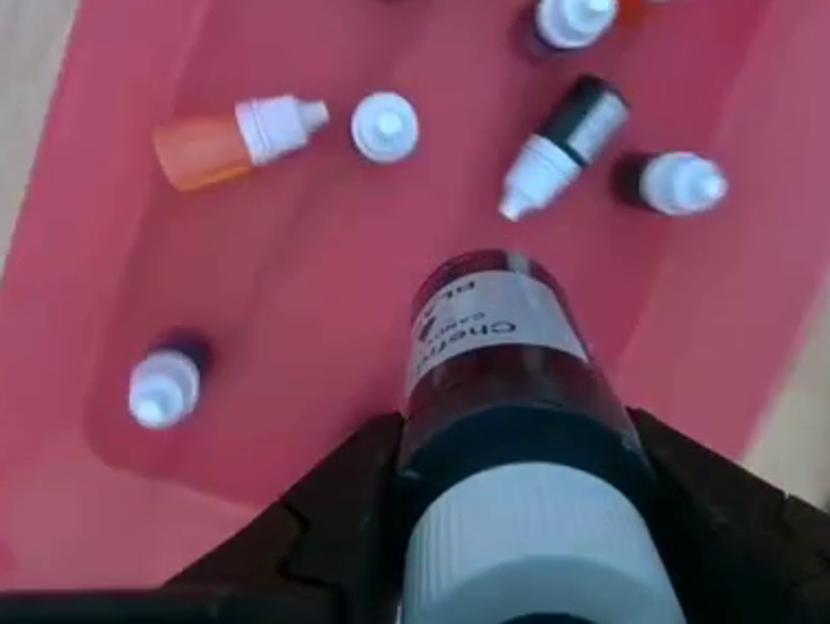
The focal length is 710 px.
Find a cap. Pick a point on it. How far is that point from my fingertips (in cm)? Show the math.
Where the fingertips would meet: at (500, 431), depth ≈ 11.0 cm
Cap: at (387, 121), depth ≈ 20.8 cm
Ahead = object depth − fingertip depth = 20.8 − 11.0 = 9.8 cm
Right of the fingertips ≈ -2.4 cm
Down from the fingertips ≈ -7.3 cm
Straight-line distance = √(ahead² + right² + down²) = √(9.8² + (-2.4)² + (-7.3)²) = 12.5 cm
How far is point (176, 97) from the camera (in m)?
0.21
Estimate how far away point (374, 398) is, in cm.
24.3
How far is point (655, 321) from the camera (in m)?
0.25
